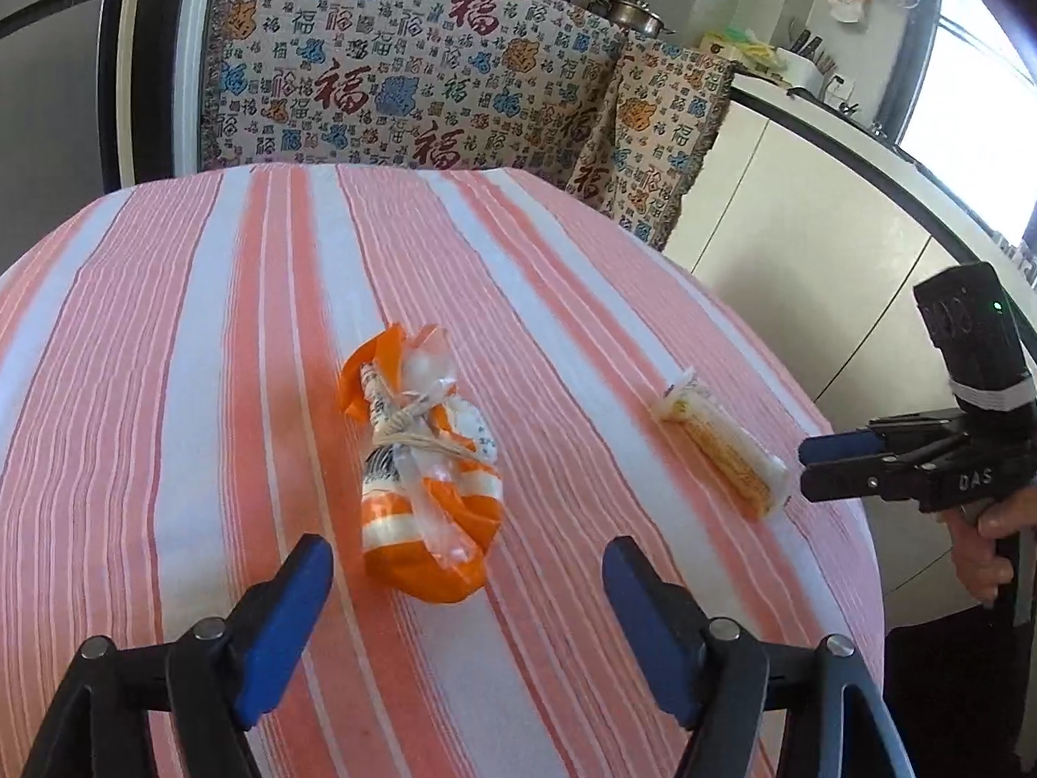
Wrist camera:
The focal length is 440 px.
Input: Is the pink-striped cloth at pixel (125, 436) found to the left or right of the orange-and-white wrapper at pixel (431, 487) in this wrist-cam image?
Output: left
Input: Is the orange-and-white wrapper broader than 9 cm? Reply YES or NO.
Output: NO
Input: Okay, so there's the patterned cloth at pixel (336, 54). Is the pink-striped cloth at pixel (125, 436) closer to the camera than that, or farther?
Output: closer
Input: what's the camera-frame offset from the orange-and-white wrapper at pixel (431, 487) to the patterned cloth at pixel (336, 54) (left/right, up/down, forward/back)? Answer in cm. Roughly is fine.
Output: 25 left, 74 up and 49 forward
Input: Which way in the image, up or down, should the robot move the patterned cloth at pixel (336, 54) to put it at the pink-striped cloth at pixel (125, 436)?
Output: down
